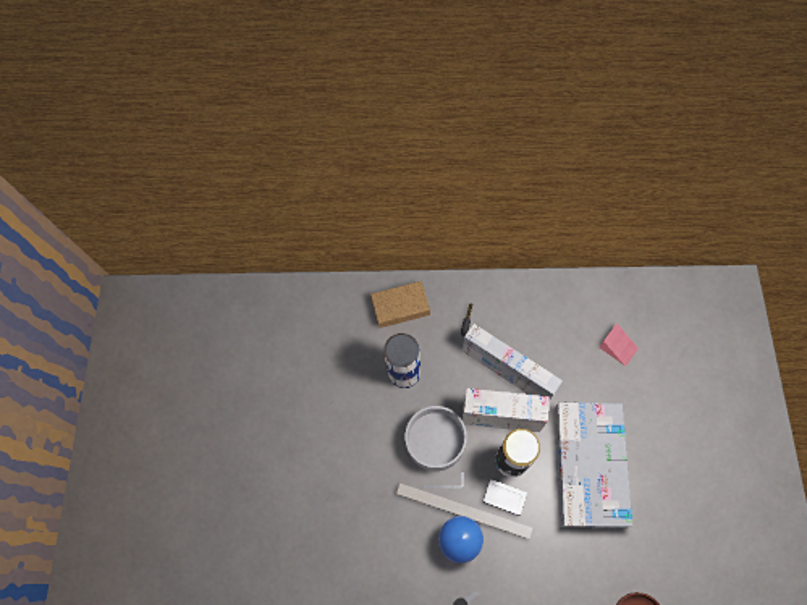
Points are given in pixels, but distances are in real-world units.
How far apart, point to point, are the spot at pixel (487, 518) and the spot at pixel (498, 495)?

~4 cm

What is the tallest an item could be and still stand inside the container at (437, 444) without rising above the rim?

~4 cm

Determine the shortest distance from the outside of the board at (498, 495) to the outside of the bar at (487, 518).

~1 cm

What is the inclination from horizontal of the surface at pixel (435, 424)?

~0°

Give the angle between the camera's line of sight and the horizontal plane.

~68°

